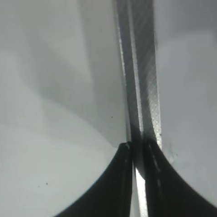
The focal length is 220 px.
Along the approach direction, how far is the frame strip seen at (143, 68) past the fingertips, in millimetres?
roughly 17 mm
The frame strip seen at (143, 68): lateral and vertical shift needed to align the TCP, in millimetres?
2 mm right / 50 mm up
